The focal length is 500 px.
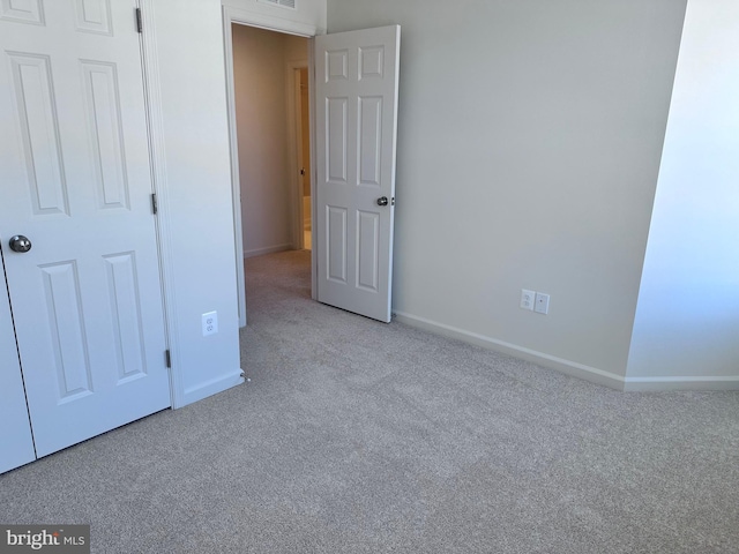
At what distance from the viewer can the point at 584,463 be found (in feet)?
7.23

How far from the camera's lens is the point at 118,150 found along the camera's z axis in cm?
218

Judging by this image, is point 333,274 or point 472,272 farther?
point 333,274

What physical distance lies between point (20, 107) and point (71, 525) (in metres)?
1.56

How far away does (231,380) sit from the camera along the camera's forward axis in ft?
9.27

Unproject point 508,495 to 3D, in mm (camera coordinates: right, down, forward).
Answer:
(556, 874, 1997)

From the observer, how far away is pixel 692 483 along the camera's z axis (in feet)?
6.86

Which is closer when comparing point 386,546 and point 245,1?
point 386,546

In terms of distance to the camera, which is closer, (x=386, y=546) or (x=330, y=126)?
(x=386, y=546)

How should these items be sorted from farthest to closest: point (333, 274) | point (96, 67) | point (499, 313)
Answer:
point (333, 274)
point (499, 313)
point (96, 67)

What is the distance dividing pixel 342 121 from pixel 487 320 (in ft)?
5.83

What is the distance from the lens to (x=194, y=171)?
2441 mm

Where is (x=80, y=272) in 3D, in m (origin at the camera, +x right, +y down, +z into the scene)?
(-1.24, -0.02, 2.14)

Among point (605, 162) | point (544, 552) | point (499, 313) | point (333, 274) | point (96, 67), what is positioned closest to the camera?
point (544, 552)

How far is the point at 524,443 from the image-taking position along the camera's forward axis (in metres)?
2.34

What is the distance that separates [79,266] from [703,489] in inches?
109

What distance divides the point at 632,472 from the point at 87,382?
243 cm

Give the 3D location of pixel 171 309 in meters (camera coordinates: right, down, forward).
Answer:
(-0.98, 0.16, 2.48)

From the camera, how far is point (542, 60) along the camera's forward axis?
282 cm

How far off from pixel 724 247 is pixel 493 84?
1562 millimetres

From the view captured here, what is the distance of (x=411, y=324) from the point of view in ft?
12.5

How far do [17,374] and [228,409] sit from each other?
0.94 metres

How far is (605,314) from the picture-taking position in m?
2.86
